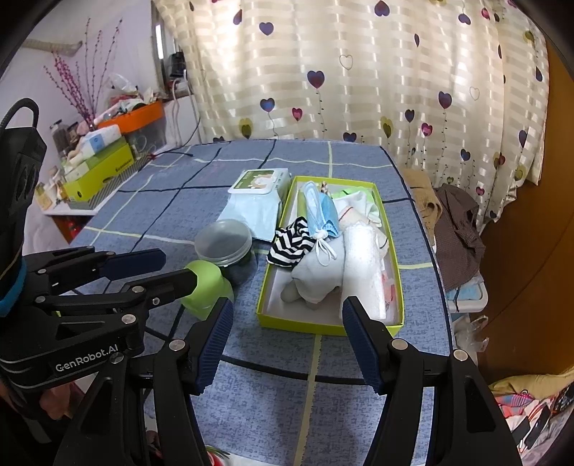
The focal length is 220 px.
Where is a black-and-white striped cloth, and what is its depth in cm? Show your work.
Location: (291, 241)
Endpoints: (267, 258), (309, 234)
Size in pixels = √((309 - 267)² + (258 - 234)²) = 48 px
Real size ≈ 5.3 cm
Distance from the camera = focal length × real size / size in pixels = 220 × 5.3 / 48 = 24.3 cm
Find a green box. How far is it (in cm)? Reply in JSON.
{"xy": [327, 327], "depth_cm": 20.7}
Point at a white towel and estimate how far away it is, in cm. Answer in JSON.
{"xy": [361, 271], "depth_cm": 21.3}
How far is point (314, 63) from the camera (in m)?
0.52
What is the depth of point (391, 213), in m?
0.36
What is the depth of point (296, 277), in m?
0.24
